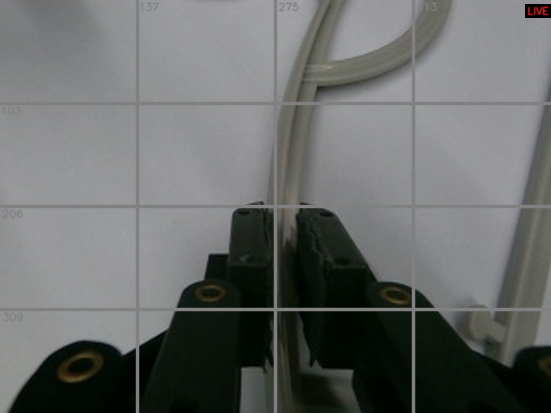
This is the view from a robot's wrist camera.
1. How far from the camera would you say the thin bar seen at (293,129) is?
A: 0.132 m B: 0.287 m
A
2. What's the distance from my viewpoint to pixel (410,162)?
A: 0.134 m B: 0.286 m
A
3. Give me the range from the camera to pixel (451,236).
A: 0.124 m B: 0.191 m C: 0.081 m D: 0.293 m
A
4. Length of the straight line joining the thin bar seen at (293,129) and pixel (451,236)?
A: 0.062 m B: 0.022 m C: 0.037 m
A
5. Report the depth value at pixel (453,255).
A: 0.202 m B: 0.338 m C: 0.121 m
C
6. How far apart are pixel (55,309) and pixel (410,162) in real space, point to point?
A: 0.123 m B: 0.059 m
A
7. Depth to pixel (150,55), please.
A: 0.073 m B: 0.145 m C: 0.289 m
B
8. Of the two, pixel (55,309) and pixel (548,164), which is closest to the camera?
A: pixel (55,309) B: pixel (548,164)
A
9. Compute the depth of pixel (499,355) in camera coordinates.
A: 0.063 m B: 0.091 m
B
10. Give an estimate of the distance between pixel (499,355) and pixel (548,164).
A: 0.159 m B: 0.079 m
B
